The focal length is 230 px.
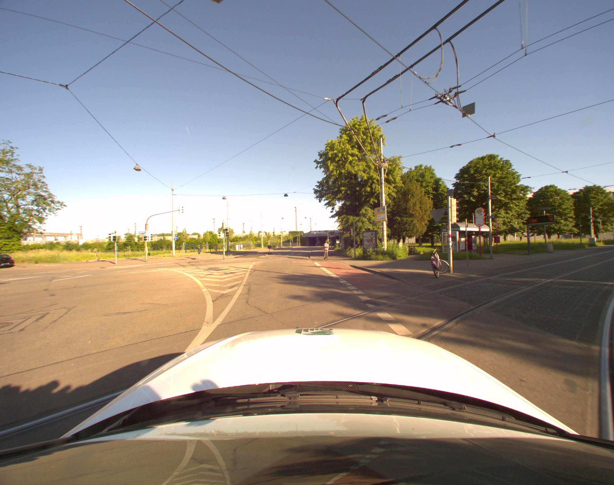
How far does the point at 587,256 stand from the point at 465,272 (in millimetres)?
16990

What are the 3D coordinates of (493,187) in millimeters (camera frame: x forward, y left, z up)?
(30145, -23895, 6978)

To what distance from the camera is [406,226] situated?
84.6 ft

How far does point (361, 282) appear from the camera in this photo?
875 cm

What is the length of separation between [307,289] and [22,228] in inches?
1805

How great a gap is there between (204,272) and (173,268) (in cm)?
325

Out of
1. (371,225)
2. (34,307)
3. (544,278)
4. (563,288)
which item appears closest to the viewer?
(34,307)

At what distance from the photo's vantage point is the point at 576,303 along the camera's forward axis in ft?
17.5

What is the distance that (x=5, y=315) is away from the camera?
5167 millimetres

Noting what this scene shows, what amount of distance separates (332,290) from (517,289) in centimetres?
566

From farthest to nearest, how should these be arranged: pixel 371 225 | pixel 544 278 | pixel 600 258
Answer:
pixel 371 225
pixel 600 258
pixel 544 278

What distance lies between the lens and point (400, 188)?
26670mm

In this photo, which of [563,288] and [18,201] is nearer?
[563,288]

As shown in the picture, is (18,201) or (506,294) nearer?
(506,294)

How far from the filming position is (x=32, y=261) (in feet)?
87.2

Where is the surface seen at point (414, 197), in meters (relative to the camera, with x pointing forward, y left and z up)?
(25.40, -11.40, 4.80)

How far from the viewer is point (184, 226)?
171ft

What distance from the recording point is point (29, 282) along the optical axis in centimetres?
1016

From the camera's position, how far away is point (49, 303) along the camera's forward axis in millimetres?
6080

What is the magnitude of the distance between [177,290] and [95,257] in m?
34.2

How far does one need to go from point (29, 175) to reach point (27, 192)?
4965 millimetres

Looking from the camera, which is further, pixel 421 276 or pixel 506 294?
pixel 421 276

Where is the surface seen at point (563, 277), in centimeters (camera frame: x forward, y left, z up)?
(888, -975, -140)
